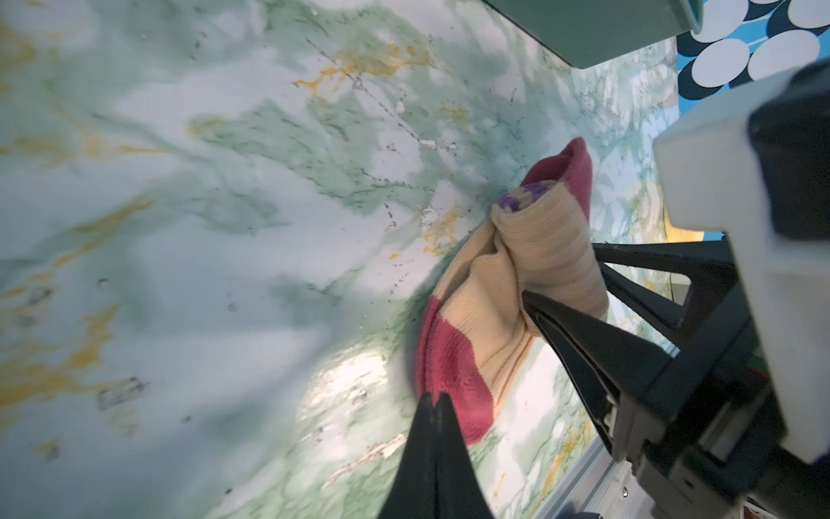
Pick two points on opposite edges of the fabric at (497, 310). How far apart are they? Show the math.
True size ≈ 11.9 cm
Opposite edges: (416, 391), (588, 222)
Size in pixels = √((588 - 416)² + (391 - 222)²) = 241 px
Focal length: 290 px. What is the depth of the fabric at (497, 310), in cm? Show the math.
Distance = focal length · true size / size in pixels = 290 · 11.9 / 241 = 14.3 cm
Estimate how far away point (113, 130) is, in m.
0.08
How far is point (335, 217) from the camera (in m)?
0.12
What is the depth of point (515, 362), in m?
0.18
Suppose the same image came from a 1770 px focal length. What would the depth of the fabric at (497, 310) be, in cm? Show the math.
Distance = focal length · true size / size in pixels = 1770 · 11.9 / 241 = 87.4 cm
